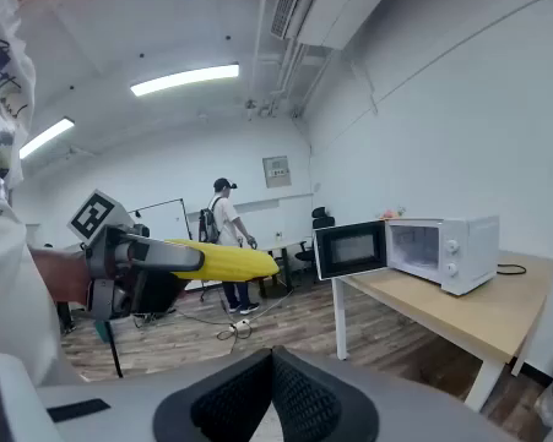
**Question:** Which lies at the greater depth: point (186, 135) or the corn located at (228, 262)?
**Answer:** Point (186, 135)

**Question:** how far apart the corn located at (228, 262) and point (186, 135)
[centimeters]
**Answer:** ~360 cm

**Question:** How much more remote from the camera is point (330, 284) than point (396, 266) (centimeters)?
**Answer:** ~181 cm

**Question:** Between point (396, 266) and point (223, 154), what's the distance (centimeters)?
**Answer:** ~312 cm

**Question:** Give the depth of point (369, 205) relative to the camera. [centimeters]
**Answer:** ~206 cm

